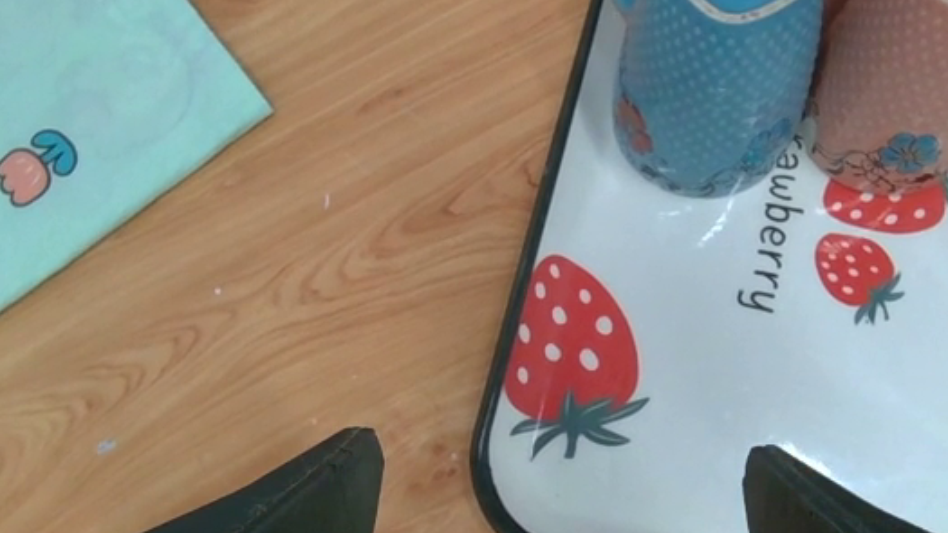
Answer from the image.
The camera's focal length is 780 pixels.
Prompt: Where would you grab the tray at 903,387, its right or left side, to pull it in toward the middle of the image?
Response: left

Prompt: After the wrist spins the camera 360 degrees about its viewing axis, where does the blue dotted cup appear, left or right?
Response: right

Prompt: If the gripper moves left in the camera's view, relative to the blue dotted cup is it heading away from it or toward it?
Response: away from it

